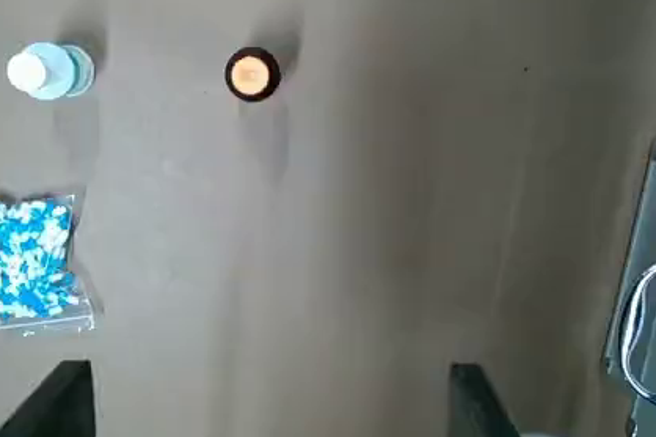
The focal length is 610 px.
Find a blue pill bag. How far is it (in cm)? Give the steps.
Position in the image: (41, 296)
Opposite edges: (27, 200), (46, 329)
Size in the image = √((46 - 27)² + (329 - 200)²) = 130 px
Physical size ≈ 13.0 cm
Distance from the camera = focal length · physical size / size in the image = 610 · 13.0 / 130 = 61.0 cm
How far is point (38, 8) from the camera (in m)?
0.542
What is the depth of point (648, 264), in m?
0.563
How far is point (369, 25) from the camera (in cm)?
55.6
